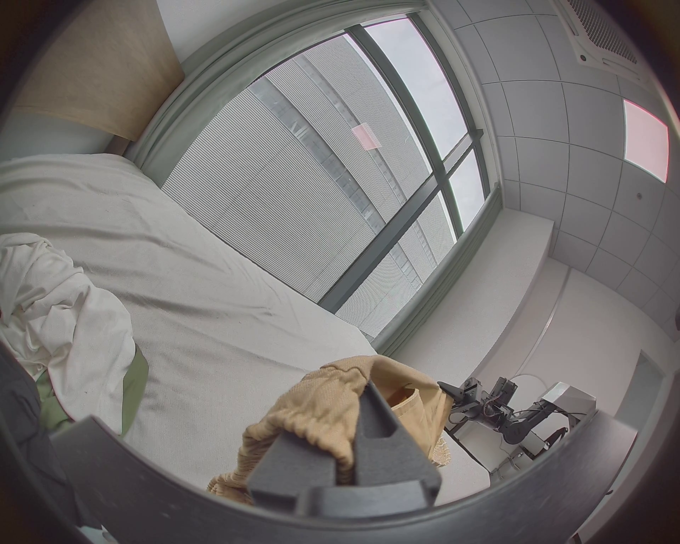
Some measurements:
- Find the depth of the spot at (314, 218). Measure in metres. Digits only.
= 1.18
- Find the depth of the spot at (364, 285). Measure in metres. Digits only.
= 1.48
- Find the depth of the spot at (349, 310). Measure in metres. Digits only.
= 1.50
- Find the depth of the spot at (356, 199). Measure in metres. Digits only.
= 1.27
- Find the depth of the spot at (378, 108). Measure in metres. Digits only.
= 1.04
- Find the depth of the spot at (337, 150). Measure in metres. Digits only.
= 1.06
